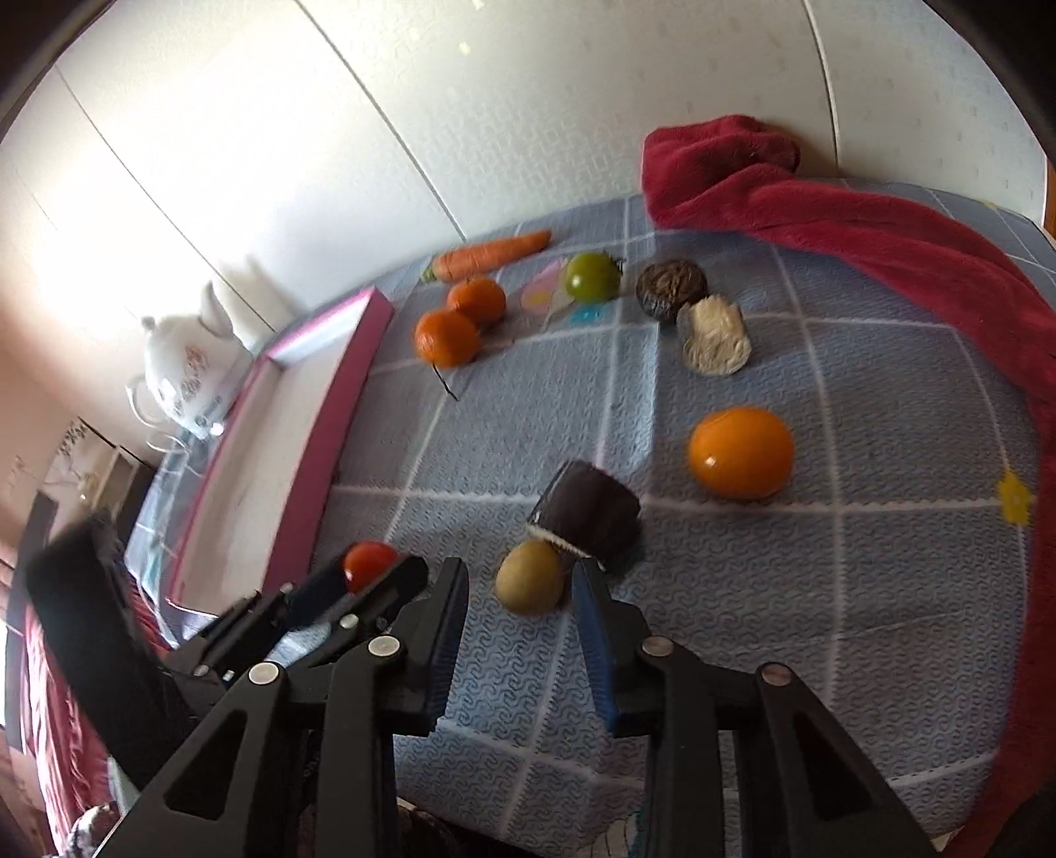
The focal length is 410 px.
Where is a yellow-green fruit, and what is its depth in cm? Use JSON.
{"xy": [529, 582], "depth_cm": 13.7}
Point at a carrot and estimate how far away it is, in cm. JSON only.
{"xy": [467, 260], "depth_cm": 29.9}
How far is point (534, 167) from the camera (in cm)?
30.3
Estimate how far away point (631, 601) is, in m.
0.14
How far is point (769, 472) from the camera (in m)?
0.12
